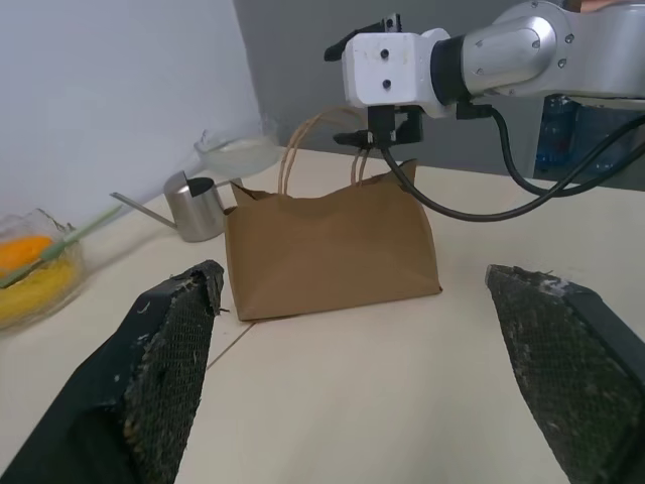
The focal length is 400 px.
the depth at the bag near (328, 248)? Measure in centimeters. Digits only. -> 36.7
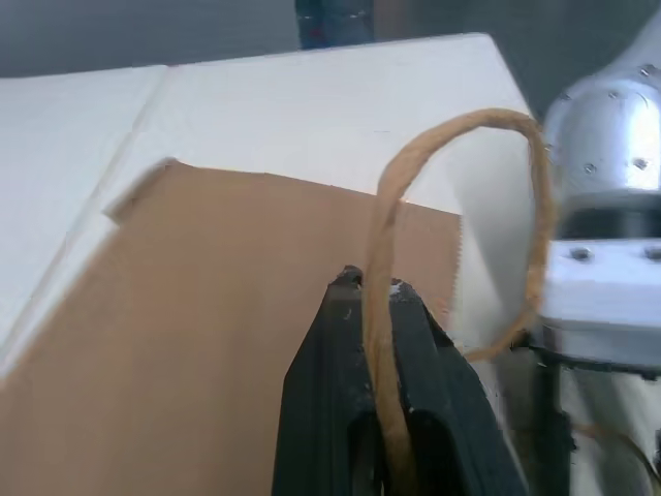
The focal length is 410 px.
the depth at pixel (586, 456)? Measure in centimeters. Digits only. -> 18.4
